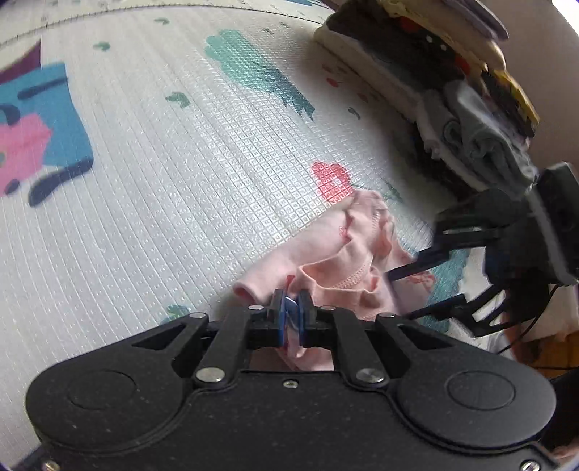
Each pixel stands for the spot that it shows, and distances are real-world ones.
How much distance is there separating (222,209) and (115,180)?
0.280ft

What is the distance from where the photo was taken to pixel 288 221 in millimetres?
222

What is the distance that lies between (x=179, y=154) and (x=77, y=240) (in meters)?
0.105

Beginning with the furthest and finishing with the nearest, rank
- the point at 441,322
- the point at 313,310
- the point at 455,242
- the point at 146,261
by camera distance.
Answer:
the point at 441,322
the point at 455,242
the point at 146,261
the point at 313,310

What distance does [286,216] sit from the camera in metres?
0.223

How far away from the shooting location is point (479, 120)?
28.9 cm

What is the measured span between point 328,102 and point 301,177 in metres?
0.168

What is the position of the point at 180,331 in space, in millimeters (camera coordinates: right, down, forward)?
(-40, 35, 87)

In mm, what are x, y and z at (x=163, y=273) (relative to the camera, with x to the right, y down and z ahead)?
(-81, 25, 156)

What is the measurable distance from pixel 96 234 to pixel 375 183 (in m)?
0.290

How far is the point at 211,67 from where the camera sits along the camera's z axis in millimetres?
265

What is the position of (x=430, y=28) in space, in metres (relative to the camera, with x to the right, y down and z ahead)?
(0.246, -0.362, 0.320)

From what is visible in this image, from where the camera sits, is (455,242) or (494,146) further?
(494,146)

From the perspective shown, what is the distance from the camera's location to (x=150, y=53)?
23.2 cm

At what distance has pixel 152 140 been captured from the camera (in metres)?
0.191

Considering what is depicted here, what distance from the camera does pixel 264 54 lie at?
0.332 meters

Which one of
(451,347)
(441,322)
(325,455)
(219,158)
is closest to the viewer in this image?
(325,455)

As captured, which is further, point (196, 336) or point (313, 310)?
point (313, 310)

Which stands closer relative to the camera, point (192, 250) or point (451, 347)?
point (451, 347)

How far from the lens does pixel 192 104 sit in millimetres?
227

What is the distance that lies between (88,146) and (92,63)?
0.444 feet

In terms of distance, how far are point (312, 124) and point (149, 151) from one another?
0.191m

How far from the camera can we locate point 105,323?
125mm
